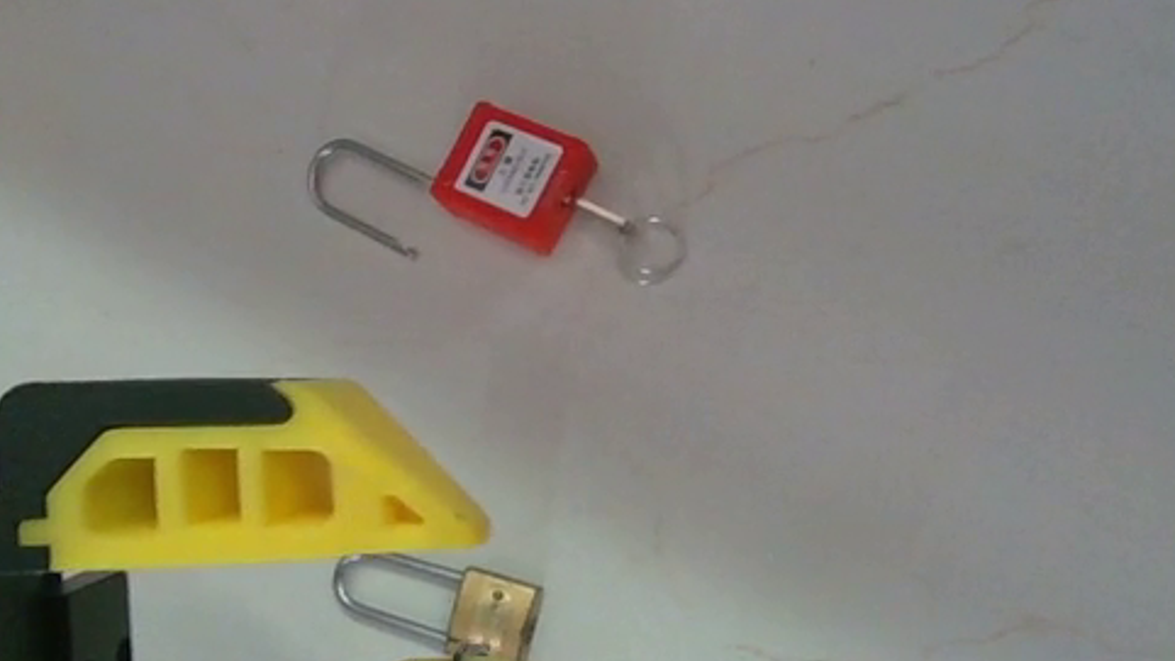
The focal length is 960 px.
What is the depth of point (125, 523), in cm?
13.3
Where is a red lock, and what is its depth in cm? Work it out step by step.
Pixel: (513, 174)
Edges: (454, 148), (574, 202)
Apparent span = √((574 - 454)² + (202 - 148)²) = 132 px
Physical span ≈ 4.7 cm
Depth = focal length · physical span / apparent span = 960 · 4.7 / 132 = 34.2 cm
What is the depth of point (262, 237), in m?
0.381
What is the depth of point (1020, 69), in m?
0.299
